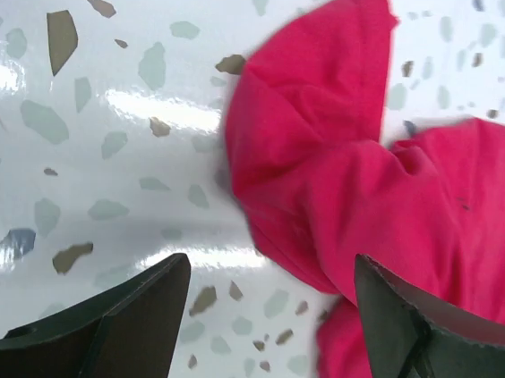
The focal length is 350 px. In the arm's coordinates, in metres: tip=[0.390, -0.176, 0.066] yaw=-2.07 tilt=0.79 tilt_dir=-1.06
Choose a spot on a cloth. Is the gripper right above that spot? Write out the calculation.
Cloth: pixel (461, 209)
Going straight down, the gripper lands at: (223, 227)
Error right in the picture ≈ 0.185 m
Error up in the picture ≈ -0.004 m
Picture right, in the arm's axes = (cos(yaw), sin(yaw)) = (cos(-2.07), sin(-2.07)) = (-0.479, -0.878)
Picture up, in the arm's axes = (-sin(yaw), cos(yaw)) = (0.878, -0.479)
Move = error right × picture right + error up × picture up = 0.185 × (-0.479, -0.878) + (-0.004) × (0.878, -0.479) = (-0.092, -0.161) m
New position = tip + move = (0.390, -0.176) + (-0.092, -0.161) = (0.298, -0.337) m
Length of the move = √((-0.092)² + (-0.161)²) = 0.185 m
Lined up (within 0.02 m)? 0.185 ≥ 0.02, so no
